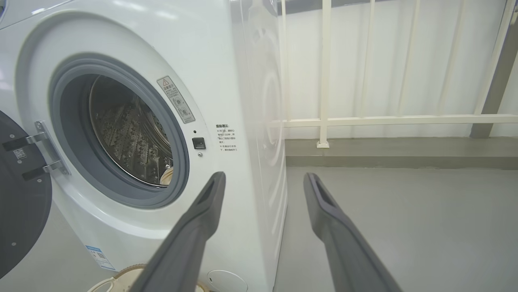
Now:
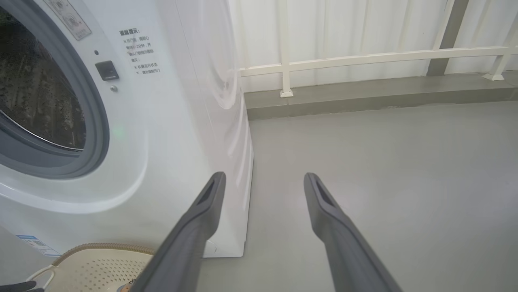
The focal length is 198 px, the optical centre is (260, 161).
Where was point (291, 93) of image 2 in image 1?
[327, 145]
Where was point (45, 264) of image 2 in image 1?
[99, 274]
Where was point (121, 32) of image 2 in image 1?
[217, 125]
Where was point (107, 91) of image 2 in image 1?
[194, 155]
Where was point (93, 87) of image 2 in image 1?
[186, 151]
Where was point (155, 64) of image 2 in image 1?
[234, 146]
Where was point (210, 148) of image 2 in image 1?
[259, 202]
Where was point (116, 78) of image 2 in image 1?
[204, 148]
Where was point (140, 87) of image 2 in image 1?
[220, 158]
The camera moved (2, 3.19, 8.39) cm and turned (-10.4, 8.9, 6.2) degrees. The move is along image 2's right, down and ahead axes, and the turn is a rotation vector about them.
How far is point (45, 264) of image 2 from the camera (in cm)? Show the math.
Same point in image 1: (99, 274)
Lens distortion: too large to triangulate
Estimated depth ≈ 53.8 cm
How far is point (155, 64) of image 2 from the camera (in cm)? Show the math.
Same point in image 1: (234, 146)
Lens distortion: small
Corrected for the turn = (234, 146) rotated by (10.4, -8.9, -6.2) degrees = (197, 113)
Parallax in y = 113 - 64 = 49 px
Pixels from centre = 113 - 161 = -48 px
Depth = (focal length * move down - pixels from centre * move ahead) / parallax = (198 * 3.19 - (-48) * 8.39) / 49 = (631.62 - (-402.72)) / 49 = 1034.34 / 49 = 21.1 cm
